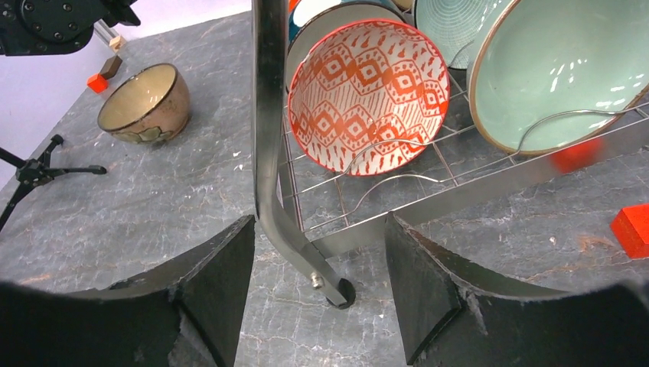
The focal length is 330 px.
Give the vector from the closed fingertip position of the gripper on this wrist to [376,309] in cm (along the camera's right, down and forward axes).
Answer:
(4.2, 7.8, 10.0)

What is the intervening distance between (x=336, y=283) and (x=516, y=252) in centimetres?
13.2

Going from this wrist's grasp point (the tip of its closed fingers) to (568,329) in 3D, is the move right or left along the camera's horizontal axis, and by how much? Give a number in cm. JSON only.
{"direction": "right", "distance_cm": 3.4}

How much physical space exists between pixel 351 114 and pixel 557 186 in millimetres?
170

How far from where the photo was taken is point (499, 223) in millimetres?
252

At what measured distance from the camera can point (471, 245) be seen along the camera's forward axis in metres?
0.251

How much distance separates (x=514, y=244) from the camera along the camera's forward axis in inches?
9.44

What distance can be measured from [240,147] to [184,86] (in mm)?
134

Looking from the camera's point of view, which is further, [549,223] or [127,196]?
[127,196]

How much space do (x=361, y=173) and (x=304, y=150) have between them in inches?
2.10

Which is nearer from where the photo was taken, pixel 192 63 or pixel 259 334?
pixel 259 334

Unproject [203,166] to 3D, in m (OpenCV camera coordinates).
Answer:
(-0.151, -0.023, 0.418)

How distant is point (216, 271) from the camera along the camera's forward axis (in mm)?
93

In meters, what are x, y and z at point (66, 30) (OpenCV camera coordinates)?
(-0.208, -0.125, 0.266)

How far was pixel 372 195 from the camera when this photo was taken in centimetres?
30.6

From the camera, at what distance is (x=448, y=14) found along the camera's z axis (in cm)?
29.5

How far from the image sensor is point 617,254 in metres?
0.215

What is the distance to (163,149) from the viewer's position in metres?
0.473

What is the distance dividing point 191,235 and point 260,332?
143mm

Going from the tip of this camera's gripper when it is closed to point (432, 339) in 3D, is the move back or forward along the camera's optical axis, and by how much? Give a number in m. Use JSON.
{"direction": "back", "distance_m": 0.064}

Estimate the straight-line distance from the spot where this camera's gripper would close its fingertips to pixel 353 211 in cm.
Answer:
15.6

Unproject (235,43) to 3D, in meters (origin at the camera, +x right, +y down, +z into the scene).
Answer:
(-0.153, -0.246, 0.575)

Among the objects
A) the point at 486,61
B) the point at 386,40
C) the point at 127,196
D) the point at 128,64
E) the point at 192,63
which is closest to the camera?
the point at 486,61

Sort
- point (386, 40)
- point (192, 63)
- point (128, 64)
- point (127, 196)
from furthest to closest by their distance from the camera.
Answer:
point (128, 64)
point (192, 63)
point (127, 196)
point (386, 40)

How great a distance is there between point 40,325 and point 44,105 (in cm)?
88.2

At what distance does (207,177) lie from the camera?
404mm

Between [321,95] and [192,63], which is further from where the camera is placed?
[192,63]
